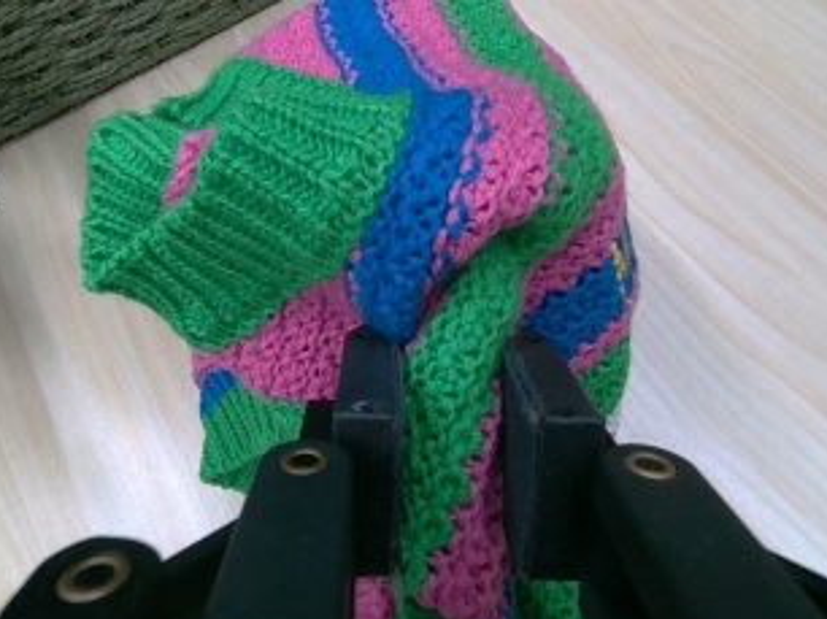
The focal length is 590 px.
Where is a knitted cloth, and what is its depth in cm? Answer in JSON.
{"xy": [374, 185], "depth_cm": 8.6}
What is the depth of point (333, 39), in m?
0.115
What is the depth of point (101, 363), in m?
0.241
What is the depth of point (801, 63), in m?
0.242
